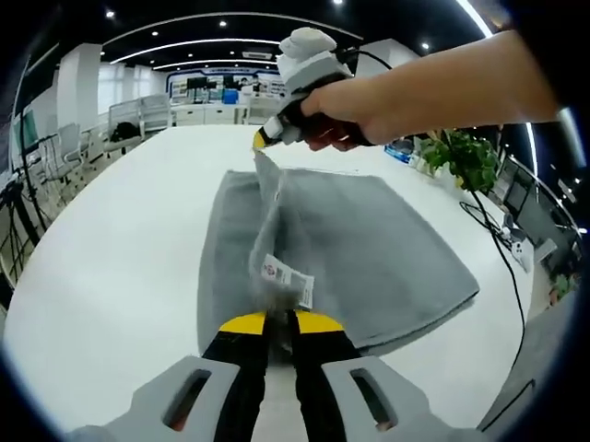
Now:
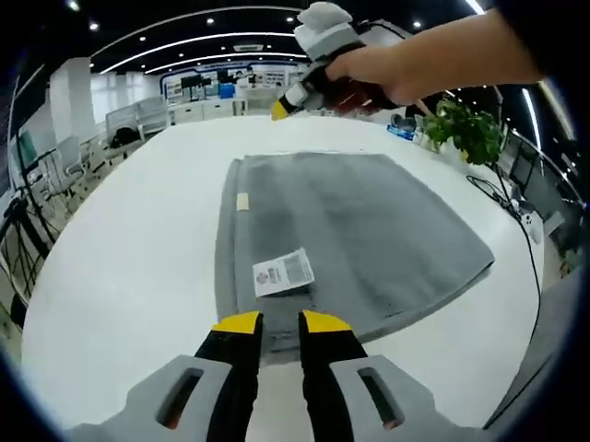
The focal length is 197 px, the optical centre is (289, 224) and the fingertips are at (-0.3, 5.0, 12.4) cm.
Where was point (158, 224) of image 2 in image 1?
[147, 228]
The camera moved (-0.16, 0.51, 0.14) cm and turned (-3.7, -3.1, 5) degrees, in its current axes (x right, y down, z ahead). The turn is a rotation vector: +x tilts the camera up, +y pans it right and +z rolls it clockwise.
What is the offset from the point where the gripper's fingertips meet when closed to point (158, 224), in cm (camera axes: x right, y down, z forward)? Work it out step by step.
Match in image 1: (147, 228)
Lens distortion: too large to triangulate
Depth by eye ≈ 21.2 cm
Right of the camera ≈ -16.9 cm
Down from the camera ≈ -0.1 cm
From the fingertips = (right, down, depth) - fingertips = (-16.9, -0.1, 21.2) - (-0.3, 5.0, 12.4) = (-16.6, -5.1, 8.8) cm
Between the fingers? no
